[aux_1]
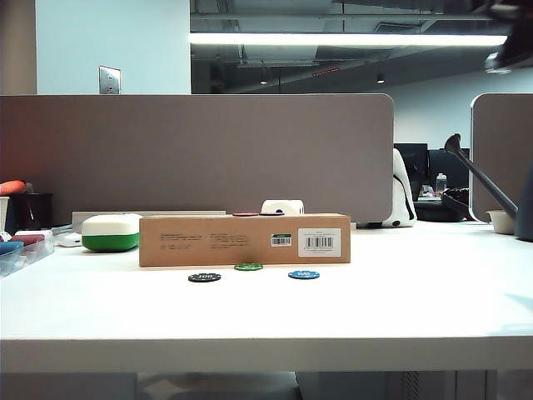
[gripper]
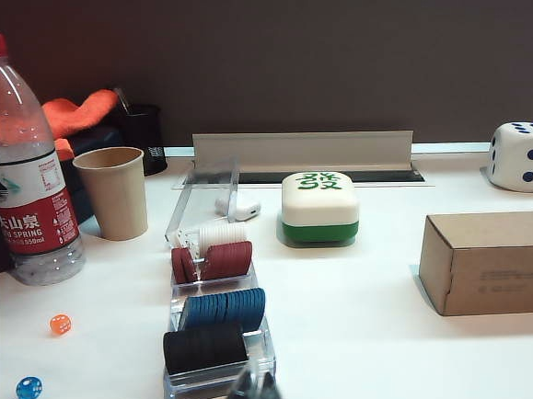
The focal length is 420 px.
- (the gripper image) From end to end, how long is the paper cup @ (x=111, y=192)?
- 4.3 in.
